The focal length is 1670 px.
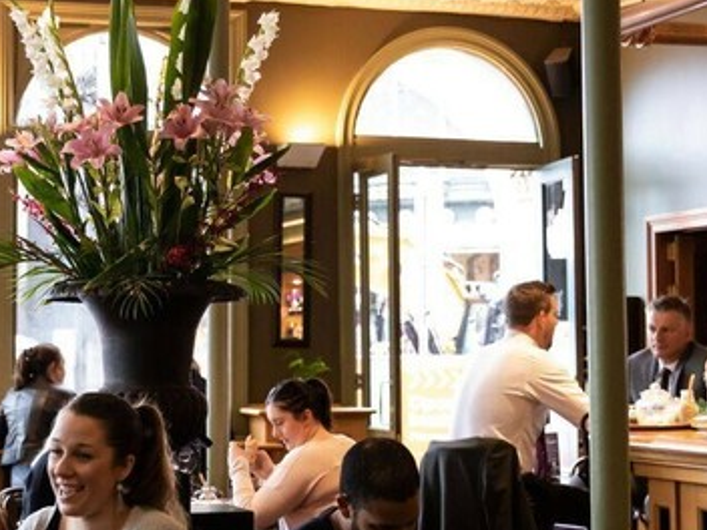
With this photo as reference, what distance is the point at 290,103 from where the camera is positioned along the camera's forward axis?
12.1 meters

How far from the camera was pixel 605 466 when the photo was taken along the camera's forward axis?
13.5 feet

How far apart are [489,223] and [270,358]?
2219 mm

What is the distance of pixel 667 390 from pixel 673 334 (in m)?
0.30

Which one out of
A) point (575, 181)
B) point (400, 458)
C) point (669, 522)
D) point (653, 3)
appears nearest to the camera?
point (400, 458)

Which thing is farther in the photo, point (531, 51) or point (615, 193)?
point (531, 51)

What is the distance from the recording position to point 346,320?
12.1 meters

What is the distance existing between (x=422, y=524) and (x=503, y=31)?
28.2 ft

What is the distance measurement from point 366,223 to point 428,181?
107 centimetres

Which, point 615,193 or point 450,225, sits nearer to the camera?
point 615,193

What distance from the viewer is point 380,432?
11.9 meters

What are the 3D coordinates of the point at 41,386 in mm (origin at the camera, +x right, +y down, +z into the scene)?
(-1450, 564, 7698)

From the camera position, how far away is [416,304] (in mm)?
12676

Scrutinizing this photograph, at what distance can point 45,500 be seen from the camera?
4.12m

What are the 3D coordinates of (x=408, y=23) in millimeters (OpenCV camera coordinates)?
(408, -1798, 12530)

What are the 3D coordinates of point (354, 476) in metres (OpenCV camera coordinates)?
(0.00, 0.44, 3.49)

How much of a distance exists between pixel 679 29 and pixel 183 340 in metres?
5.40

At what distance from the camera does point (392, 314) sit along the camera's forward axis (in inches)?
456

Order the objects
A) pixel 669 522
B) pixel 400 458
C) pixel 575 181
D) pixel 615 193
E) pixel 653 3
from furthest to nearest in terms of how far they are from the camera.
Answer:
pixel 575 181 > pixel 653 3 > pixel 669 522 > pixel 615 193 > pixel 400 458

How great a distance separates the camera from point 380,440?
3.57m

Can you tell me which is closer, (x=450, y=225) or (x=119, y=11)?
(x=119, y=11)

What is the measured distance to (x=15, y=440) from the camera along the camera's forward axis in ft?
24.7

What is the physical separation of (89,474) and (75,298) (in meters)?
0.86
